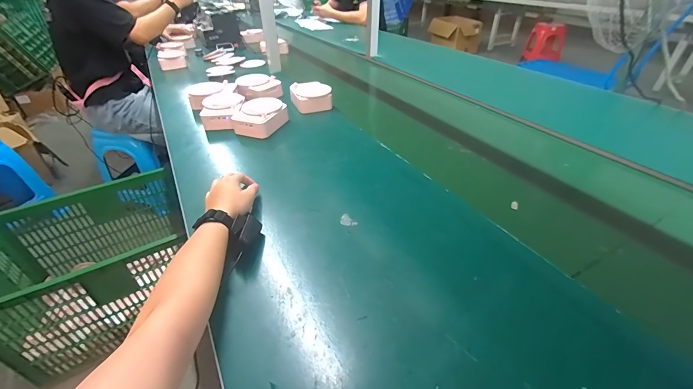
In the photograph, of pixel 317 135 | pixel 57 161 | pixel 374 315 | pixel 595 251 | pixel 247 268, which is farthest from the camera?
pixel 57 161

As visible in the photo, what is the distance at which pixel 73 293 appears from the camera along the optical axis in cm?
93.8

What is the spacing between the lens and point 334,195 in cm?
58.4

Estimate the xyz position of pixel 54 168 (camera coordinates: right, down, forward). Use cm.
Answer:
(-197.8, -17.6, 213.1)

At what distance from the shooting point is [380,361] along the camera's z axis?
0.345 m

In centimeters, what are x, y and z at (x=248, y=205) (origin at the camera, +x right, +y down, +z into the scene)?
(-16.7, 1.8, 53.2)

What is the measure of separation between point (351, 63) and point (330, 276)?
79.89 inches

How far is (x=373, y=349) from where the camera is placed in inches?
14.00

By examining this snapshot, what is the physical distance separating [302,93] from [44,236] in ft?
3.790

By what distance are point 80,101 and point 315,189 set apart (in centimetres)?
143.4

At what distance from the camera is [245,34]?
1.652 meters

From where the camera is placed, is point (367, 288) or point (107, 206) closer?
point (367, 288)

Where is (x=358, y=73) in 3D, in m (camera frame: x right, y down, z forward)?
(0.084, -0.848, 2.194)

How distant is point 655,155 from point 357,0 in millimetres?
1979

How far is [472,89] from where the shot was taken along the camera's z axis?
1.411 meters

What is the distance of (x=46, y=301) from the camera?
2.927 feet

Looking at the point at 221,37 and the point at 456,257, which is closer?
the point at 456,257

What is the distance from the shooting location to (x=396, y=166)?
2.133 feet

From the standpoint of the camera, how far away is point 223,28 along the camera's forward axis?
1.570 metres

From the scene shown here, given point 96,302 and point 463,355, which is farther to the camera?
point 96,302

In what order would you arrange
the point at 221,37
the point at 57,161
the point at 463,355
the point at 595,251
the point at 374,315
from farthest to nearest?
the point at 57,161 → the point at 221,37 → the point at 595,251 → the point at 374,315 → the point at 463,355

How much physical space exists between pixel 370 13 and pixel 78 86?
1262 mm

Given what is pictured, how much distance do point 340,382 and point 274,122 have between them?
619 millimetres
